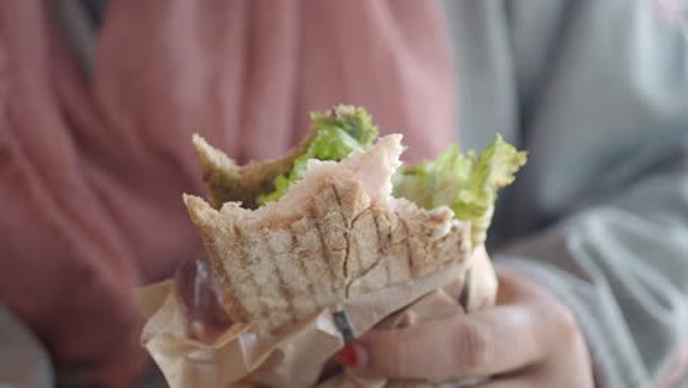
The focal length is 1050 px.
[INFO] the green lettuce leaf at column 462, row 182 z distance from camera (centimetres): 40.3
[INFO] 3D dist the green lettuce leaf at column 462, row 182 to the sandwich at column 340, row 218 (centimetres): 6.5
[INFO] farther object (point column 43, row 307 | the sandwich at column 340, row 218): point column 43, row 307
